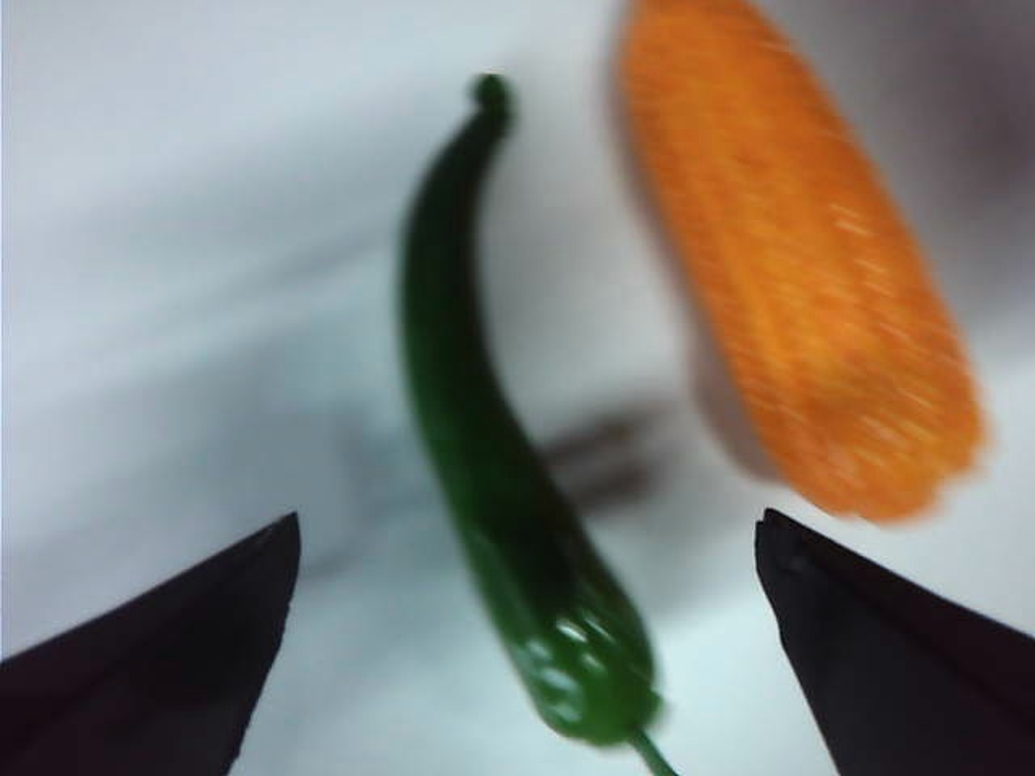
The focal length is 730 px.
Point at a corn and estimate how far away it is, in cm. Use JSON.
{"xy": [801, 277], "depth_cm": 15.5}
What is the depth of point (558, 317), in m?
0.20
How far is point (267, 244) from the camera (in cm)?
19.9
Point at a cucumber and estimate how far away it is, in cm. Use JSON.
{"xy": [502, 469], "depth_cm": 15.8}
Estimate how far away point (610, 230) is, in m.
0.20
